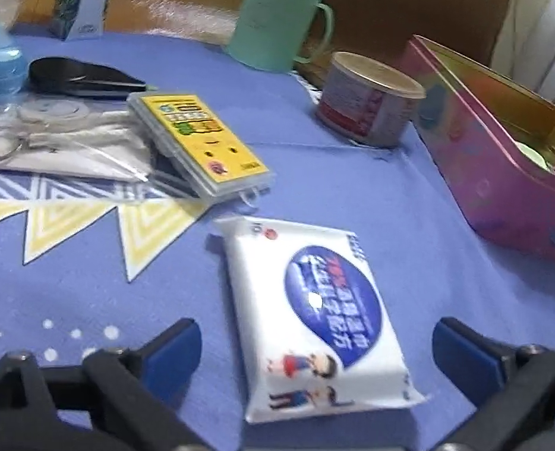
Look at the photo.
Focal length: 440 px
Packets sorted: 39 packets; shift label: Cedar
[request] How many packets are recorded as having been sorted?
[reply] The record states that 39 packets have been sorted.
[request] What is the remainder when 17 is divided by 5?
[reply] The remainder is 2.
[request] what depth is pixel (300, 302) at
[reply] 17.5 cm
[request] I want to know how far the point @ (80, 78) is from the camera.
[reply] 26.1 cm
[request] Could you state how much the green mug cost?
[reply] The price of the green mug cannot be determined from the photograph.
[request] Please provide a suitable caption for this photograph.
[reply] A white packet lies between the jaws of a gripper on a blue-covered table with assorted items behind it.
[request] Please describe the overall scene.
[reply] The photograph shows a table with a blue covering, part of which bears a yellow and white pattern. A white packet with a blue oval on it lies in the foreground between two dark gripper jaws. Behind it are a yellow-topped case, a can, a green mug, a pink container and several other items.
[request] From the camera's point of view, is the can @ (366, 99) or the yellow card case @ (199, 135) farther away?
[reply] the can
